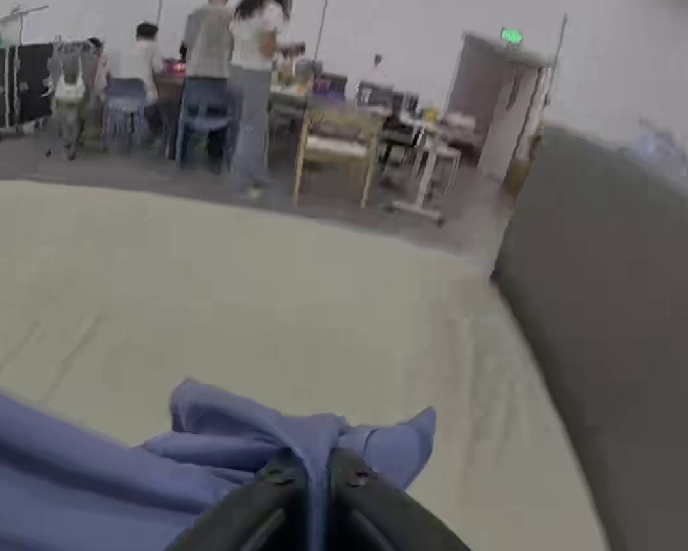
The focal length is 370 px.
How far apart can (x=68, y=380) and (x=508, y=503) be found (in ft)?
2.378

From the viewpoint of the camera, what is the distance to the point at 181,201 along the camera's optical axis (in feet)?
3.731

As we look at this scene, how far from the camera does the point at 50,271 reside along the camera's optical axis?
0.676 meters

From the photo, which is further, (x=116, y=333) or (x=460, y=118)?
(x=460, y=118)

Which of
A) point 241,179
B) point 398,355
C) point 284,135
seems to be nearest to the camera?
point 398,355

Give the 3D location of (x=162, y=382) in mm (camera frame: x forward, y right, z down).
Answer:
(523, -287, 168)

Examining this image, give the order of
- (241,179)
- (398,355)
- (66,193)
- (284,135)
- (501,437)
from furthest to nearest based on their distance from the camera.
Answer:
1. (284,135)
2. (241,179)
3. (66,193)
4. (398,355)
5. (501,437)

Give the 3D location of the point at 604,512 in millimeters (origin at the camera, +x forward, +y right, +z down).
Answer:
(443, 456, 388)

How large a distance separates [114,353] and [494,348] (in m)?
0.789

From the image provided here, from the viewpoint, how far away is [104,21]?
4270 mm

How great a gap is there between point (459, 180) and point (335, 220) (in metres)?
3.184

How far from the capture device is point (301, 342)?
2.245ft

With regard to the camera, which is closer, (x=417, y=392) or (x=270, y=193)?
(x=417, y=392)

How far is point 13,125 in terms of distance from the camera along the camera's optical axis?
328.9 centimetres

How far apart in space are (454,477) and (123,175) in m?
3.111

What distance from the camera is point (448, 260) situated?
1181 mm

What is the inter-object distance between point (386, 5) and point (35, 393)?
5.854 m

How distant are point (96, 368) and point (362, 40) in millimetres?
5588

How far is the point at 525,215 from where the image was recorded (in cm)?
101.4

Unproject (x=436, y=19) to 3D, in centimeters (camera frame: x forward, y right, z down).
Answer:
(454.7, 140.8, -375.2)

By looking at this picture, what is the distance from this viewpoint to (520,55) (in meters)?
4.741

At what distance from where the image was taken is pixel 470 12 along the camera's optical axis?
4.455 metres

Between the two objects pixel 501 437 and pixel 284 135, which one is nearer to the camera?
pixel 501 437
